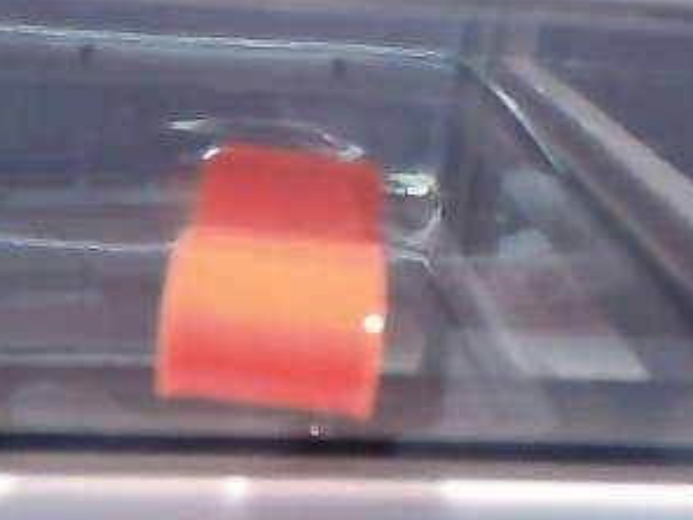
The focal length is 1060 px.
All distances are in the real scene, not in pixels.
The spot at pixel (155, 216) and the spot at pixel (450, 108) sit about 1 inch from each other.
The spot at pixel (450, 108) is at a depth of 4 inches.
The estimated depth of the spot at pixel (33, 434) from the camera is 4 inches.
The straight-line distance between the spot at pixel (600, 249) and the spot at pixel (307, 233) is 1 inch.
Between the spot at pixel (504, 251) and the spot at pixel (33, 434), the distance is 2 inches.
